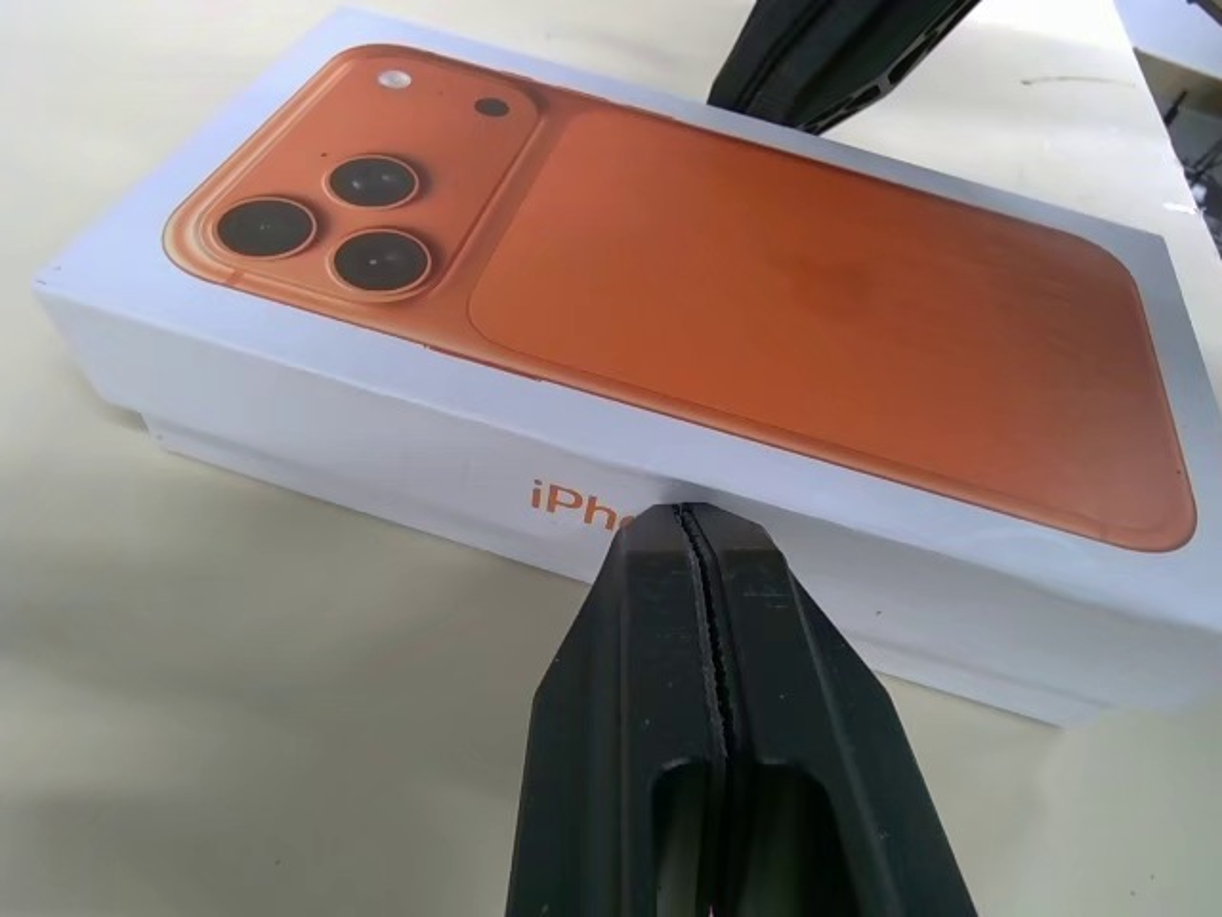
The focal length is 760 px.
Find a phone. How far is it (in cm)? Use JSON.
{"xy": [753, 291], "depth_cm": 11.5}
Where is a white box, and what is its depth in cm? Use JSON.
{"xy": [990, 606], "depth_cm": 9.8}
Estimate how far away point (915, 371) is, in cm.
10.8
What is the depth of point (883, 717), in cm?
6.3
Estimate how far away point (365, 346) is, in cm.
9.9
